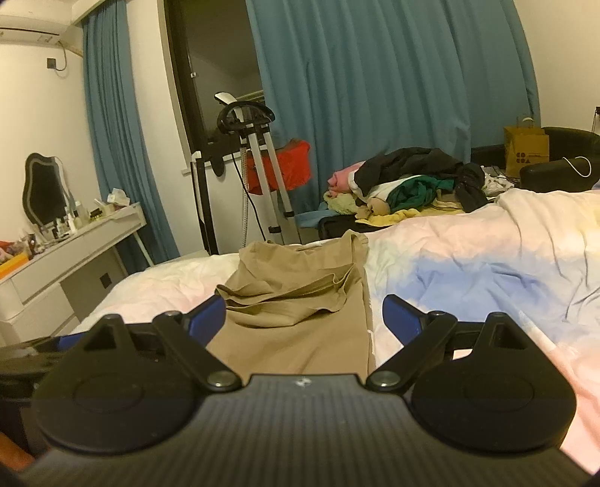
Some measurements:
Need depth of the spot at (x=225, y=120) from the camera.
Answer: The spot at (x=225, y=120) appears at a camera distance of 90.3 centimeters.
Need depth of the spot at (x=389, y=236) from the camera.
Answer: The spot at (x=389, y=236) appears at a camera distance of 55.3 centimeters.
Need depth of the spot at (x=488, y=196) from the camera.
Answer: The spot at (x=488, y=196) appears at a camera distance of 101.9 centimeters.
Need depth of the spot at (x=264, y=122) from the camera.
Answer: The spot at (x=264, y=122) appears at a camera distance of 113.3 centimeters.
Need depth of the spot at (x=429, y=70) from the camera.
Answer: The spot at (x=429, y=70) appears at a camera distance of 125.9 centimeters.
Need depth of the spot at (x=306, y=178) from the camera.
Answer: The spot at (x=306, y=178) appears at a camera distance of 120.9 centimeters.
